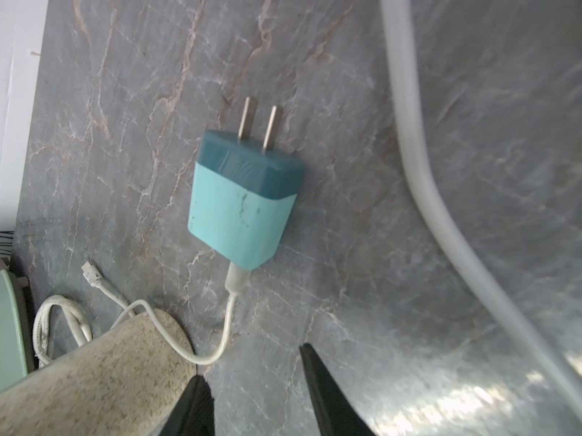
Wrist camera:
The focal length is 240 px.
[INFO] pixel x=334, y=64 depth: 10.9 centimetres
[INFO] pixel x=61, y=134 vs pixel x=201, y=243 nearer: Pixel x=201, y=243
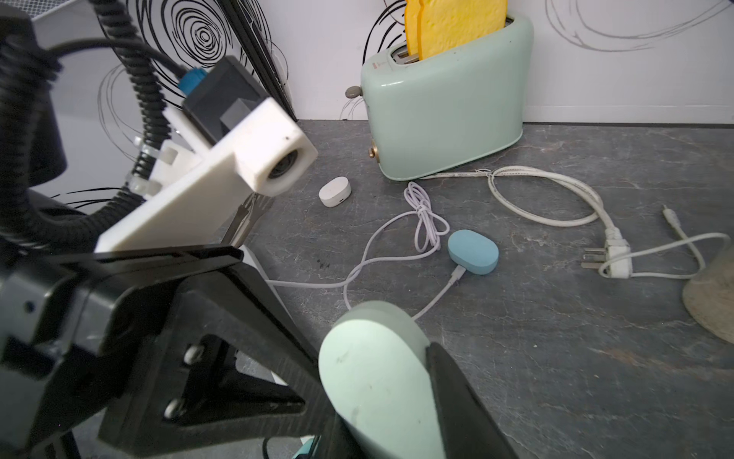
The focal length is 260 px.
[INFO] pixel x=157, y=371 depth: 8.5 centimetres
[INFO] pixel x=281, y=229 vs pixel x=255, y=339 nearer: Pixel x=255, y=339
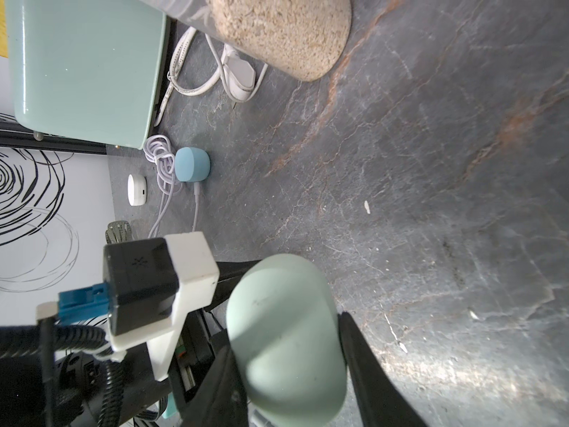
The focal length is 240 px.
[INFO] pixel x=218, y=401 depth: 6.6 centimetres
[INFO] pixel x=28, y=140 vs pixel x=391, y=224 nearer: Pixel x=391, y=224
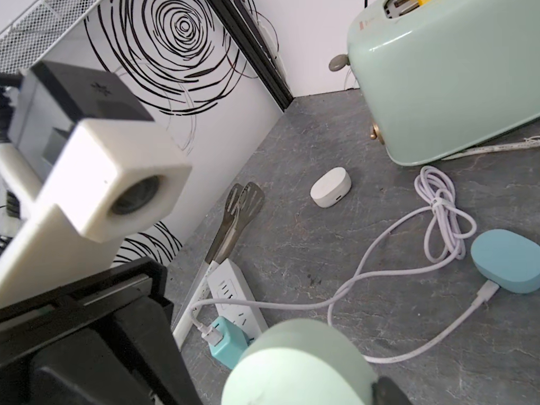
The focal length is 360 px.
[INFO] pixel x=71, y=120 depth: 10.7 centimetres
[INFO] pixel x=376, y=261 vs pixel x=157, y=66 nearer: Pixel x=376, y=261
